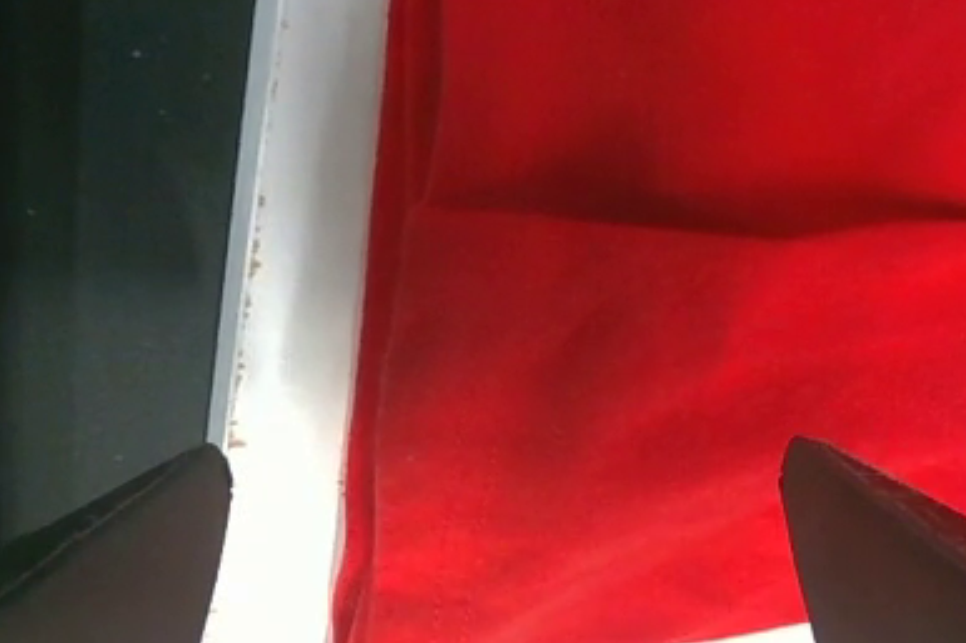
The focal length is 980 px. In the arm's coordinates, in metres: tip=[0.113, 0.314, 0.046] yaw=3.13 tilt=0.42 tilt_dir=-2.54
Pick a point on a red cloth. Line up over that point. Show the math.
Red cloth: at (849, 91)
Where the gripper would land: (467, 403)
Error right in the image ≈ 0.073 m
Error up in the image ≈ 0.040 m
Image right, in the arm's axes = (cos(yaw), sin(yaw)) = (cos(3.13), sin(3.13)) = (-1.000, 0.012)
Image up, in the arm's axes = (-sin(yaw), cos(yaw)) = (-0.012, -1.000)
Move = error right · image right + error up · image up = 0.073 · (-1.000, 0.012) + 0.040 · (-0.012, -1.000) = (-0.073, -0.039) m
Goal = tip + move = (0.113, 0.314) + (-0.073, -0.039) = (0.040, 0.275) m
Length of the move = √((-0.073)² + (-0.039)²) = 0.083 m
Lined up already (within 0.02 m)? 0.083 ≥ 0.02, so no
